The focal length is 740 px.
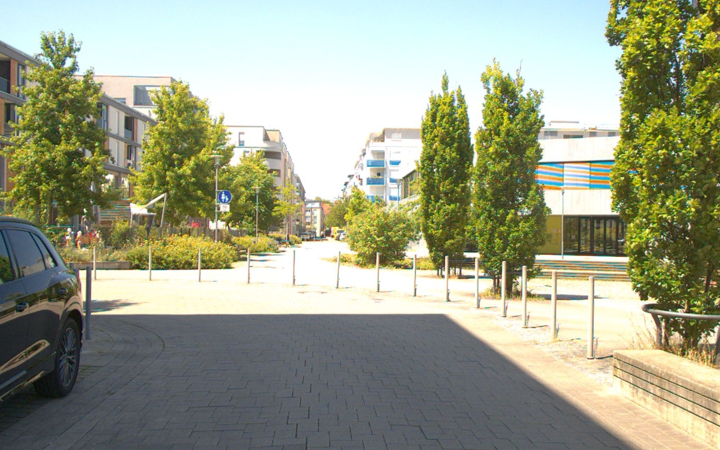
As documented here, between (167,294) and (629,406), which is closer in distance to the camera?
(629,406)

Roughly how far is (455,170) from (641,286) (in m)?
17.5

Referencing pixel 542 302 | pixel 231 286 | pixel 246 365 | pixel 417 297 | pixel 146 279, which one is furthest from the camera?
pixel 146 279

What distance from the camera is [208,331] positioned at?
11.7 meters

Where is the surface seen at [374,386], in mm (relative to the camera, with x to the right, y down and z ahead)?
(138, 1512, 7274)

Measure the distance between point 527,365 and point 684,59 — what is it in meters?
4.33

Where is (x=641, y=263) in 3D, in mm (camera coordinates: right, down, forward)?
(3441, 452, 8971)

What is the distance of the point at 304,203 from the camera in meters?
69.8

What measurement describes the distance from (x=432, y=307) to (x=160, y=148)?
87.4 ft

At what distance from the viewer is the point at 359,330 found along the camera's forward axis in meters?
11.5

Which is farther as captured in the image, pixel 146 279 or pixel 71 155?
pixel 71 155

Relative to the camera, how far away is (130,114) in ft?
252

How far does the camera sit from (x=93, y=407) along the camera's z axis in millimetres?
6704

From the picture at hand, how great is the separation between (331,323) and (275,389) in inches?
214

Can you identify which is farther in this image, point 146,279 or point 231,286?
point 146,279

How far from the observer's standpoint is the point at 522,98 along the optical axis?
17.8 meters

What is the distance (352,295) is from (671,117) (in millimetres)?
10753

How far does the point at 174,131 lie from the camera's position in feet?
129

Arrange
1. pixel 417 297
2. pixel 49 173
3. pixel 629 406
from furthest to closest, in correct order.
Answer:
pixel 49 173
pixel 417 297
pixel 629 406

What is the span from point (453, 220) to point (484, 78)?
32.1 feet

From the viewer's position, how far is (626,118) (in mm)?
9082

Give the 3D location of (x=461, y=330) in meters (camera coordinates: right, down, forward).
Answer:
(1.61, 1.59, 11.72)

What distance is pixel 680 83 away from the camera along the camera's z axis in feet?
30.4
